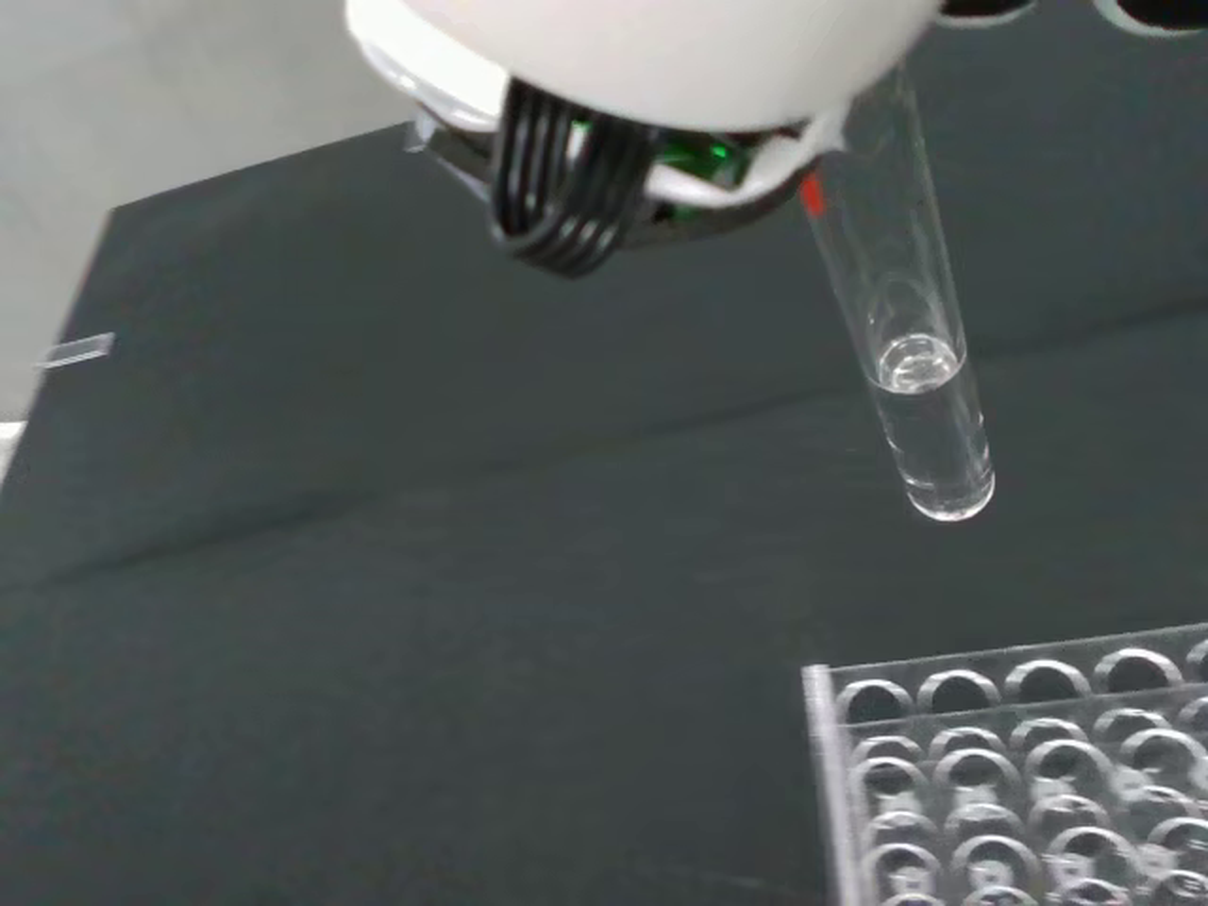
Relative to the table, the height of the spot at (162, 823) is 0 cm.
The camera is 38 cm above the table.
